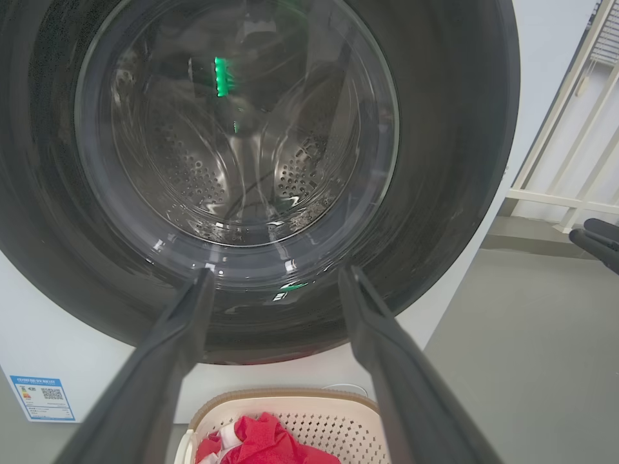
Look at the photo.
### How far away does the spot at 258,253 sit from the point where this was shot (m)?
0.403 metres.

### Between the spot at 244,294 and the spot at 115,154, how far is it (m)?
0.215 metres.

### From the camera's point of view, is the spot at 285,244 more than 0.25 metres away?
Yes.

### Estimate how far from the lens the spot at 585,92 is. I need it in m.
1.398 metres.

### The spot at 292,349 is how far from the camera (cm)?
39.6 centimetres.

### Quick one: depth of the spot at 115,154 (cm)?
31.5 centimetres.

